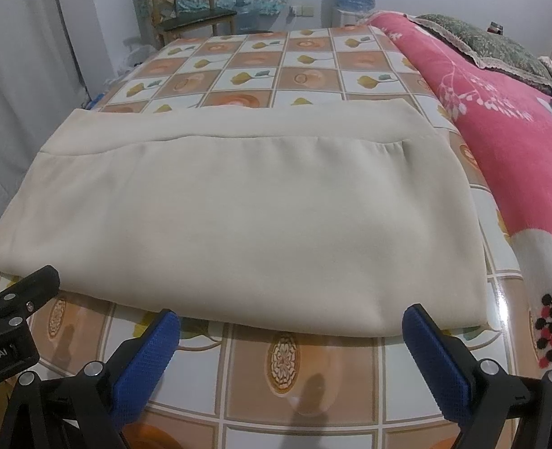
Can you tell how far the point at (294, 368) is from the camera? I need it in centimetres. 15.5 centimetres
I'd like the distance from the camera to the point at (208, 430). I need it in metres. 0.133 metres
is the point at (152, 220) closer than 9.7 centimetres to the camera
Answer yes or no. No
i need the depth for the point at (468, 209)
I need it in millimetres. 174 millimetres
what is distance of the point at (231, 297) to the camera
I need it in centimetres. 15.1 centimetres
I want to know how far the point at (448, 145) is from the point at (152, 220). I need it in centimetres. 24.8 centimetres
